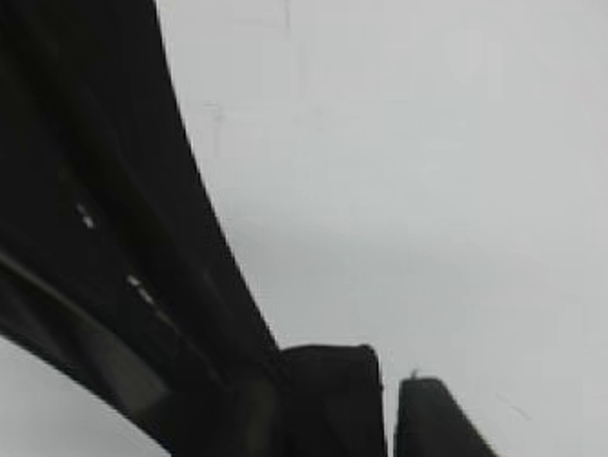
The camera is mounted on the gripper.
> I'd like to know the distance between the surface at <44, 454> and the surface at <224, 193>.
Close to 12.8 cm.
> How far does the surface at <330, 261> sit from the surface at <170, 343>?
I'd say 25.3 cm.
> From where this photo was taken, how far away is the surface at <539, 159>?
Roughly 43.1 cm from the viewpoint.
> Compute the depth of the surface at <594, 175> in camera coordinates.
Maybe 43.4 cm.
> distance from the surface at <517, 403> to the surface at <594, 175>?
Approximately 13.0 cm.
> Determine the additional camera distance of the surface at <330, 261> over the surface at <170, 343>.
It's 25.1 cm deeper.
